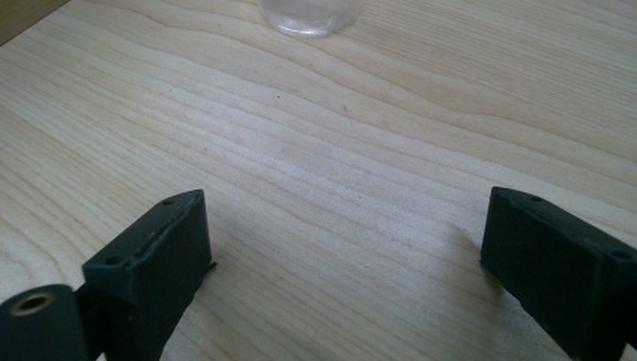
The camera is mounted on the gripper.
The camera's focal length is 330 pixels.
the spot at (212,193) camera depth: 11 cm
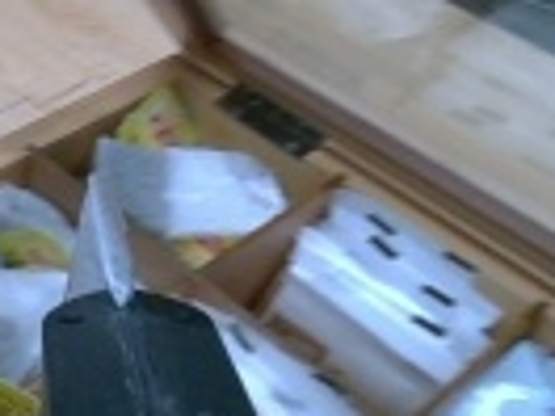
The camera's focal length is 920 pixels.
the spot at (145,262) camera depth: 26 cm
